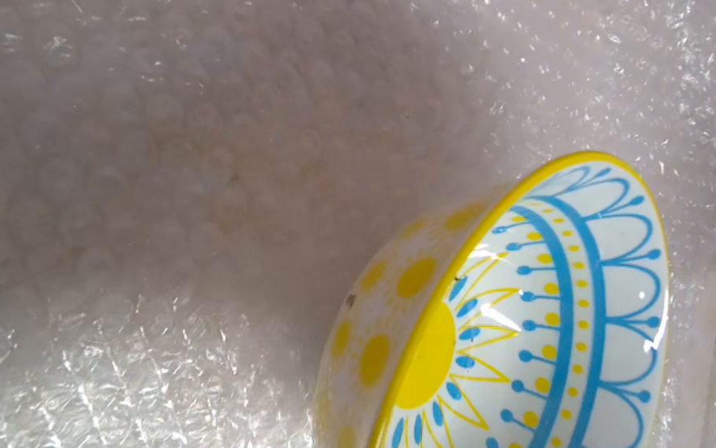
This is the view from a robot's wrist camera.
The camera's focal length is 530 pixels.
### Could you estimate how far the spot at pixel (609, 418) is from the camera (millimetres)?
Looks like 165mm.

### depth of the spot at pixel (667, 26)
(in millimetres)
Looks like 237mm.

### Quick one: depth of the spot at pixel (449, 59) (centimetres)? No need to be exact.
It's 18cm away.

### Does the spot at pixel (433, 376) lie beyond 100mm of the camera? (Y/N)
Y

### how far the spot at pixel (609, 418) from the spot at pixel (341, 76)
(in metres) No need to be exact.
Somewhere around 0.13m.

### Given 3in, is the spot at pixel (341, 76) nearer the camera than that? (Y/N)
N

